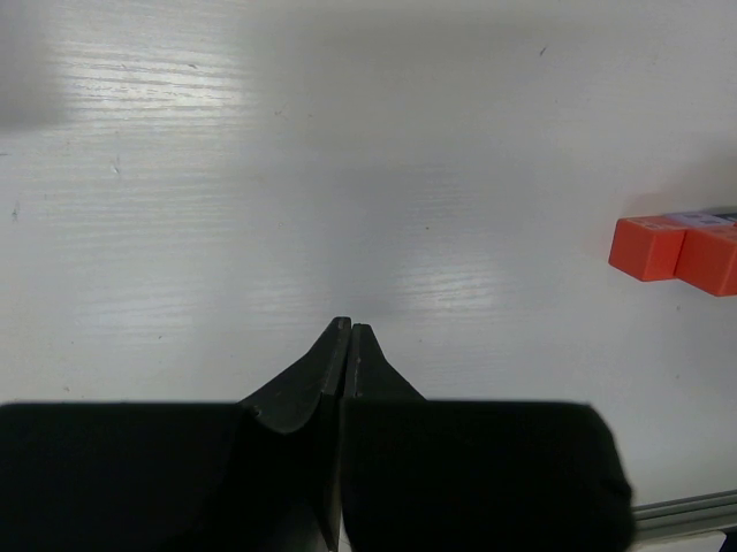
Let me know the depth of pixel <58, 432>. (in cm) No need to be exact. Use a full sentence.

From the lens, pixel <58, 432> is about 3 centimetres away.

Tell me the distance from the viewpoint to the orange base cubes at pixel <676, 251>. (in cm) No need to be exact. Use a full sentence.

The z-distance from the camera to the orange base cubes at pixel <676, 251> is 25 centimetres.

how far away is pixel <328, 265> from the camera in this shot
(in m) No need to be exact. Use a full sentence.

The range from the camera to pixel <328, 265> is 0.24 metres.

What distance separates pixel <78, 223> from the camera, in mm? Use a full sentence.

Looking through the camera, pixel <78, 223> is about 211 millimetres away.

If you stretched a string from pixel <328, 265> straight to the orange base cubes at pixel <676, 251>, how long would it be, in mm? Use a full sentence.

Pixel <328, 265> and the orange base cubes at pixel <676, 251> are 194 millimetres apart.

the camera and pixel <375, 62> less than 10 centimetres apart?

nope

